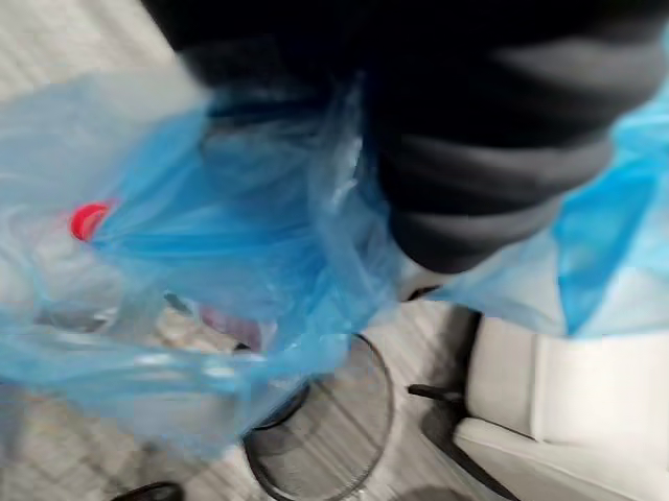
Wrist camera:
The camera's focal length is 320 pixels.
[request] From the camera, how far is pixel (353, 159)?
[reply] Pixel (353, 159) sits about 2.7 in away.
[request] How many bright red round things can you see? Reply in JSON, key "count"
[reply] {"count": 1}
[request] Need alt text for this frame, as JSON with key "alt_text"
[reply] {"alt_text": "Blurry close-up of translucent blue plastic and a black ribbed object above a light, streaky floor"}
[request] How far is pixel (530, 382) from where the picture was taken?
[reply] Looks like 22.5 in.
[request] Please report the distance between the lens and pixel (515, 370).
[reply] Somewhere near 23.8 in.
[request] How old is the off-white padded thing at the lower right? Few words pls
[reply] Can't tell from a photo.
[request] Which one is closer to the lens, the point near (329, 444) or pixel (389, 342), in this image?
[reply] The point near (329, 444) is nearer.
